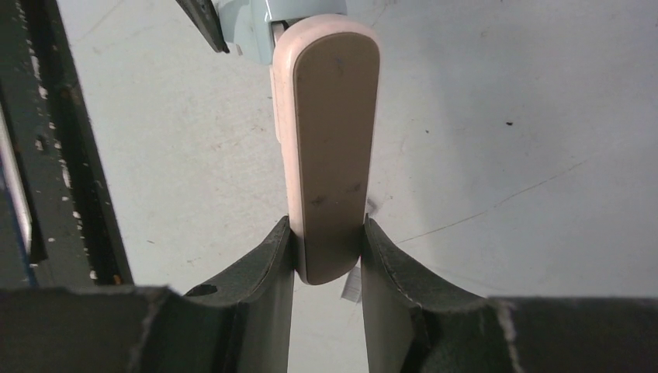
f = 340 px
In this image, the depth of the point at (521, 78) is roughly 23.0 centimetres.
Comparing how far the point at (324, 165) and the point at (17, 99) are from the camera, the nearer is the point at (324, 165).
The distance separating the point at (324, 165) and the point at (307, 59) is roughly 3.2 centimetres.
The camera is separated from the point at (241, 127) by 26.3 centimetres.
The estimated distance from the point at (17, 99) to the point at (336, 336) is 34.3 centimetres.
The point at (232, 176) appears at a camera distance of 26.5 centimetres.
